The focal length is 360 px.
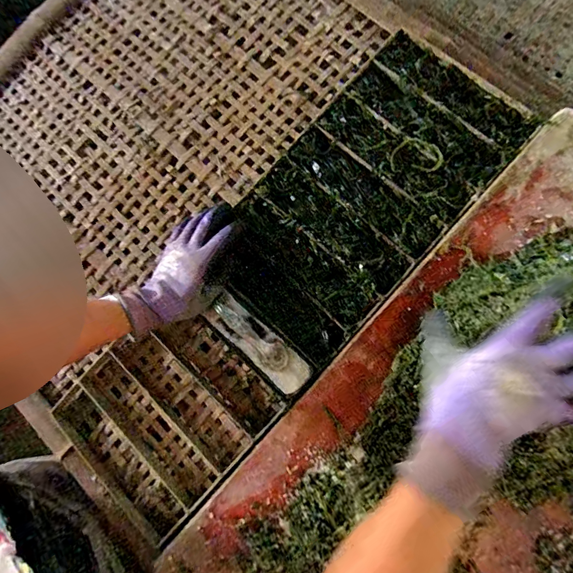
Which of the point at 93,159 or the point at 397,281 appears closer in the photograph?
the point at 397,281

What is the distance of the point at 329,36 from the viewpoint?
54.0 cm

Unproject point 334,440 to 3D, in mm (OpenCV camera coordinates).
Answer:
(57, 181, 424)

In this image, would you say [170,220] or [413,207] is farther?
[170,220]

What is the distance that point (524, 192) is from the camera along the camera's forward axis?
1.422ft

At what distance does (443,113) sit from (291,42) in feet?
0.834

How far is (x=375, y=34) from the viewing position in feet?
1.730

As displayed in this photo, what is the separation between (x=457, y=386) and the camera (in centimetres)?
29.2

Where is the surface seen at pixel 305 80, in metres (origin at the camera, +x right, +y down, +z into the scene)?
(0.028, -0.304, 0.532)

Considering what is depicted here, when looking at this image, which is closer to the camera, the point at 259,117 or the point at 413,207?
the point at 413,207

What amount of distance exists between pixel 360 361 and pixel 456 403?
0.154 meters

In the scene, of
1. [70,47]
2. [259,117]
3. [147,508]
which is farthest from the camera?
[70,47]

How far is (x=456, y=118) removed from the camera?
0.471m

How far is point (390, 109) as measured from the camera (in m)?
0.482

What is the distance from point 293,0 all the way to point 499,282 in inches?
20.07

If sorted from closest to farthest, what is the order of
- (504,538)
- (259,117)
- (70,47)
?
(504,538) → (259,117) → (70,47)

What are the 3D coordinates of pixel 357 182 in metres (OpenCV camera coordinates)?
(0.093, -0.136, 0.472)

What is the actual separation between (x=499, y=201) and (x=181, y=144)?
43.4 cm

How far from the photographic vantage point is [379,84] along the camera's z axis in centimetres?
48.8

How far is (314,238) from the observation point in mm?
471

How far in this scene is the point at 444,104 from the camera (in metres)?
0.476

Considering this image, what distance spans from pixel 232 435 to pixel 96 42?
0.641 metres

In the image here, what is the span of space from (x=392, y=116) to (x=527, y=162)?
175 mm
